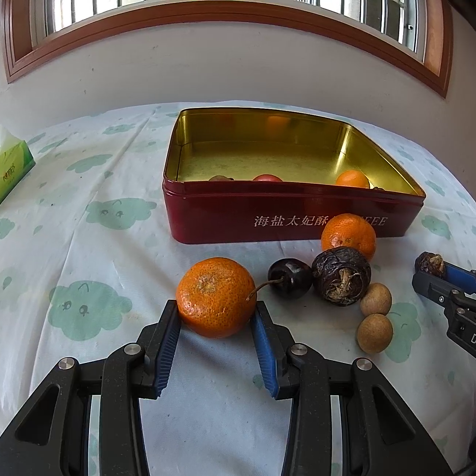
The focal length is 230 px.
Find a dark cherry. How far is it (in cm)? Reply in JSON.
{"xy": [289, 276], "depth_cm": 12.2}
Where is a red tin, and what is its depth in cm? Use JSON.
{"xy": [287, 220], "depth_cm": 14.9}
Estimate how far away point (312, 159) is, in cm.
25.5
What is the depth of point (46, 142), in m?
0.344
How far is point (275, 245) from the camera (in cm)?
16.2
